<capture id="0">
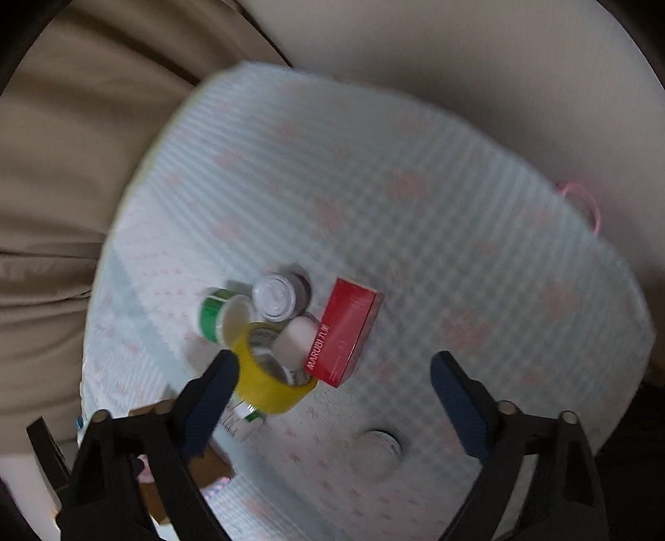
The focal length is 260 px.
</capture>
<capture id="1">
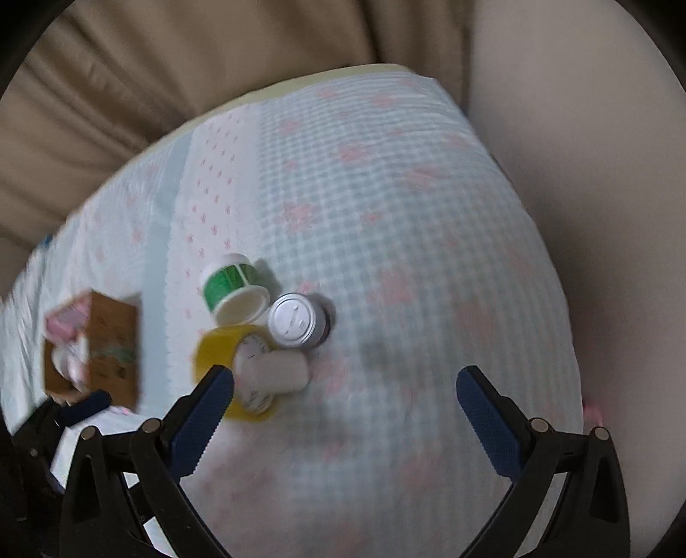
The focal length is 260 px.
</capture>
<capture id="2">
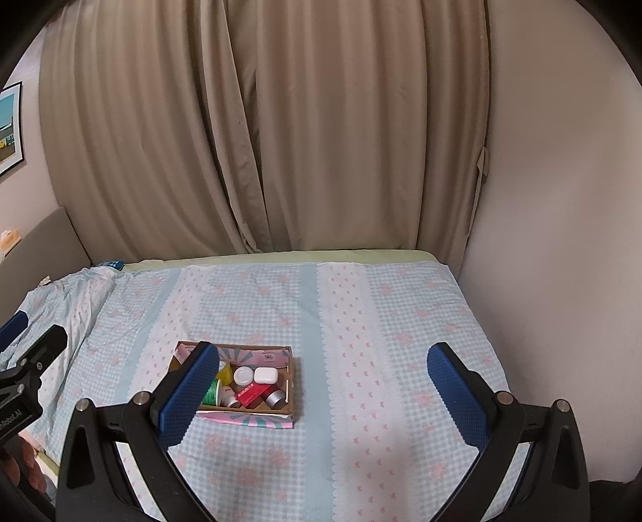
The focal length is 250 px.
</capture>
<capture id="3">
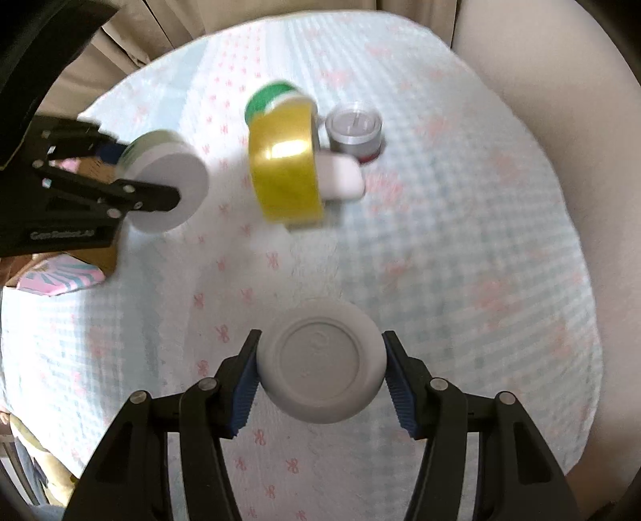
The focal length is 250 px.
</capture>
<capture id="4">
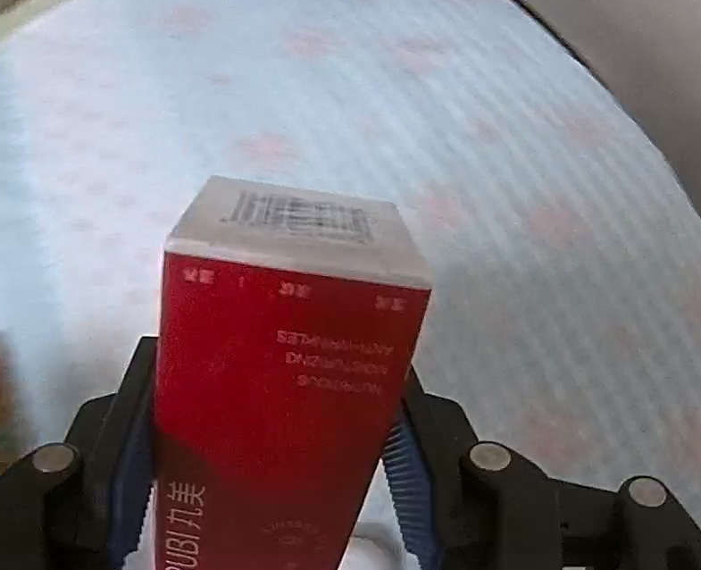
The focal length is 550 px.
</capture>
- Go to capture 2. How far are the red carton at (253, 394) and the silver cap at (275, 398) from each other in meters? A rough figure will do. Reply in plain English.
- The real-world distance between the red carton at (253, 394) and the silver cap at (275, 398) is approximately 0.06m.
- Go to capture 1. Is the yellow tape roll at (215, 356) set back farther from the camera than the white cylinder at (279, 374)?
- no
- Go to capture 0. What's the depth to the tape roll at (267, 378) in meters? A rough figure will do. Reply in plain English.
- The distance between the camera and the tape roll at (267, 378) comes out to 0.22m.
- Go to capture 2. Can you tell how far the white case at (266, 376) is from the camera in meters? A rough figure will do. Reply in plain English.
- From the lens, the white case at (266, 376) is about 0.54m away.
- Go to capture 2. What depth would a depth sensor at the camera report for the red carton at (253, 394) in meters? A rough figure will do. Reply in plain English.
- The depth of the red carton at (253, 394) is 0.52m.
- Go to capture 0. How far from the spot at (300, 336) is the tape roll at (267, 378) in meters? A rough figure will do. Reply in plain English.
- The direct distance between the tape roll at (267, 378) and the spot at (300, 336) works out to 0.07m.
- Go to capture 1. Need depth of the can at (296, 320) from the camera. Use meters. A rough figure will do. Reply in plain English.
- The can at (296, 320) has a depth from the camera of 0.24m.
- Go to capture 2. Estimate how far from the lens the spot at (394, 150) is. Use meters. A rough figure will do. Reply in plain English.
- The camera sees the spot at (394, 150) at a depth of 0.78m.
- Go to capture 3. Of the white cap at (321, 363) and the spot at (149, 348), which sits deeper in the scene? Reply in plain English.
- Between the white cap at (321, 363) and the spot at (149, 348), the more distant from the lens is the spot at (149, 348).
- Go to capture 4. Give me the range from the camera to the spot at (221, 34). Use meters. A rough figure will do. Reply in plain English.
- The distance between the camera and the spot at (221, 34) comes out to 0.52m.
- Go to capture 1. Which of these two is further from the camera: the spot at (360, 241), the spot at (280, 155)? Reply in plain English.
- For the spot at (360, 241) versus the spot at (280, 155), the deeper object is the spot at (280, 155).
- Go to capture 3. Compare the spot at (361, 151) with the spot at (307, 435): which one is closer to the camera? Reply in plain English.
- In the comparison between the spot at (361, 151) and the spot at (307, 435), the closer to the camera is the spot at (307, 435).
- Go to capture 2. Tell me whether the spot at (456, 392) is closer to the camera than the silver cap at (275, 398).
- yes
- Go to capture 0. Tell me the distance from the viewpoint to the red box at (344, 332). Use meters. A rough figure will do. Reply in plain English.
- Measured from the camera, the red box at (344, 332) is 0.24m away.
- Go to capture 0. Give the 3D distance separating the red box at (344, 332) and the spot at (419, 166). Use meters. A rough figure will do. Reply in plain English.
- From the red box at (344, 332) to the spot at (419, 166) it is 0.21m.
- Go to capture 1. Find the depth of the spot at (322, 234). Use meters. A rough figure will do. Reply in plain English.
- From where the picture was taken, the spot at (322, 234) is about 0.30m away.
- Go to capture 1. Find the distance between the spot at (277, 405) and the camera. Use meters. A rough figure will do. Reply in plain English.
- The depth of the spot at (277, 405) is 0.25m.
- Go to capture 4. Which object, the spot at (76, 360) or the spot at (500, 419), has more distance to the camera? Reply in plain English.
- Between the spot at (76, 360) and the spot at (500, 419), the more distant from the lens is the spot at (76, 360).
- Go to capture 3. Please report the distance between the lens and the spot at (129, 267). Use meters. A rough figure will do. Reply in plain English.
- The spot at (129, 267) is at a depth of 0.22m.
